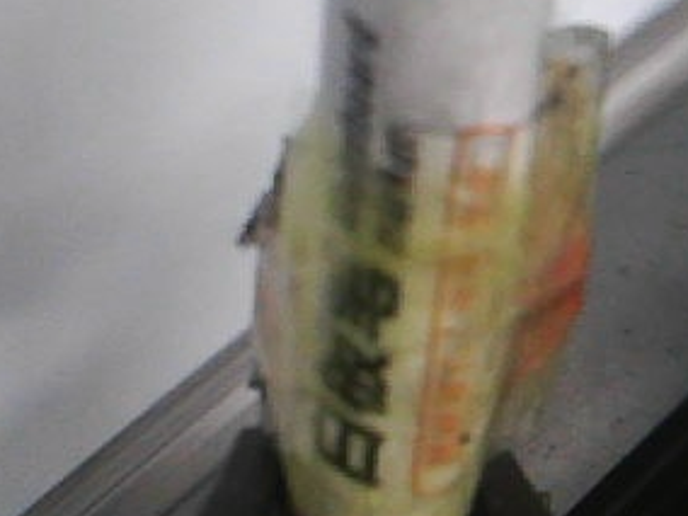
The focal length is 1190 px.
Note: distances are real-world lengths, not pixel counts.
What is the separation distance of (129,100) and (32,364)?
0.146 ft

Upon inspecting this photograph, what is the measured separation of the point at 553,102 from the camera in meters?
0.087

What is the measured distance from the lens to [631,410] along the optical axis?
1.061 meters

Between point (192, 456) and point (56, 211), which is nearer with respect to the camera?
point (56, 211)

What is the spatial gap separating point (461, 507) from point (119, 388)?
0.108m

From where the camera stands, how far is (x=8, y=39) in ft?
0.491

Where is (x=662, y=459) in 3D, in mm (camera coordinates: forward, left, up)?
(992, -263, -165)

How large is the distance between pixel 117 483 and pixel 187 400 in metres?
0.018

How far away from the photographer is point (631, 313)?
1.068m

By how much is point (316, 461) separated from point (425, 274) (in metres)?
0.021

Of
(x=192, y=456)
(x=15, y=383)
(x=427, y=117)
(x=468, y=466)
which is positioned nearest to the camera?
(x=427, y=117)

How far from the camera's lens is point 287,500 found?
0.099 metres

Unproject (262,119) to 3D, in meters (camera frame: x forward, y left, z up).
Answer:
(0.178, 0.012, 0.021)

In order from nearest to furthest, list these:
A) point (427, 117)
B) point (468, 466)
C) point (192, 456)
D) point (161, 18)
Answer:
1. point (427, 117)
2. point (468, 466)
3. point (161, 18)
4. point (192, 456)

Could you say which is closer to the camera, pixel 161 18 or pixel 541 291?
pixel 541 291

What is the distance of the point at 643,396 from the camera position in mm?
1063

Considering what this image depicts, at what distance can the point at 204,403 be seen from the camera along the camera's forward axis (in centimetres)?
20.5

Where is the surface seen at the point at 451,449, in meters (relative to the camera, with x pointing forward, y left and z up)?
(0.091, -0.008, -0.014)

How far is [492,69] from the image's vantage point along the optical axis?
0.071m

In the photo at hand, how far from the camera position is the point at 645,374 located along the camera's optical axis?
3.492ft

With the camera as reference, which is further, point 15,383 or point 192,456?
point 192,456

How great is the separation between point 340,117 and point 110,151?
9.7 centimetres

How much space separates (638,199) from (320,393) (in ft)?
3.366
